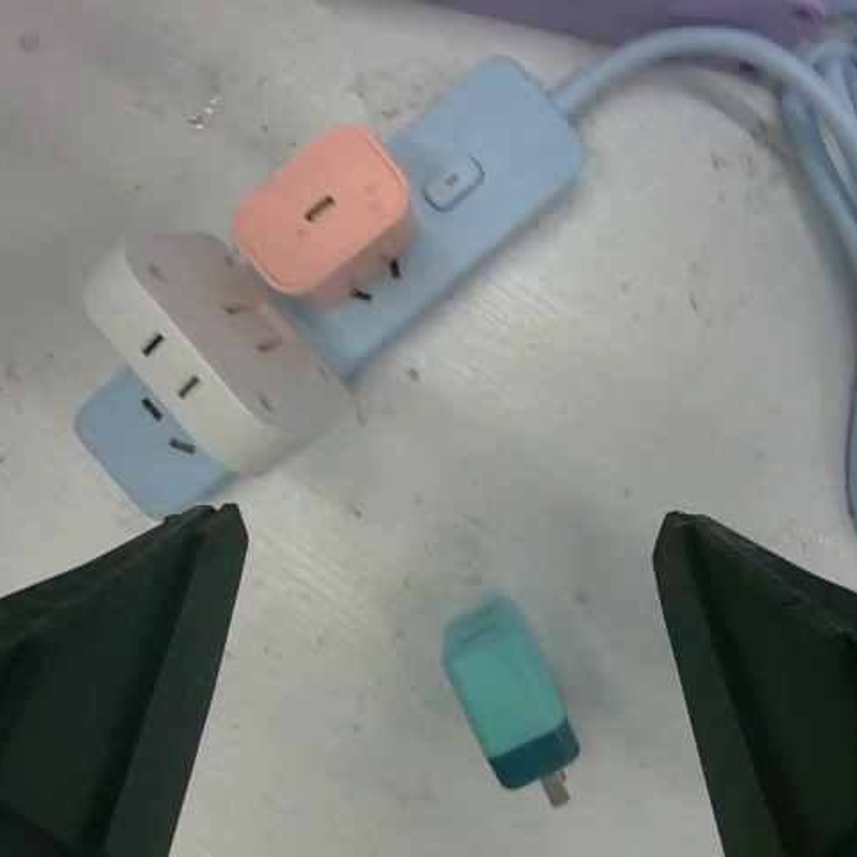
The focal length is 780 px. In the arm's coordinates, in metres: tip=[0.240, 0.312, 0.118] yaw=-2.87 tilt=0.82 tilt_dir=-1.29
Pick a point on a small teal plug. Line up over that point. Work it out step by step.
Small teal plug: at (507, 691)
Going straight down, the gripper lands at: (455, 464)
Error right in the image ≈ 0.016 m
Error up in the image ≈ -0.063 m
Image right, in the arm's axes = (cos(yaw), sin(yaw)) = (cos(-2.87), sin(-2.87)) = (-0.963, -0.268)
Image up, in the arm's axes = (-sin(yaw), cos(yaw)) = (0.268, -0.963)
Move = error right × image right + error up × image up = 0.016 × (-0.963, -0.268) + (-0.063) × (0.268, -0.963) = (-0.032, 0.056) m
Goal = tip + move = (0.240, 0.312) + (-0.032, 0.056) = (0.208, 0.368) m
Distance to move = √((-0.032)² + 0.056²) = 0.064 m
Already lined up (within 0.02 m)? 0.064 ≥ 0.02, so no
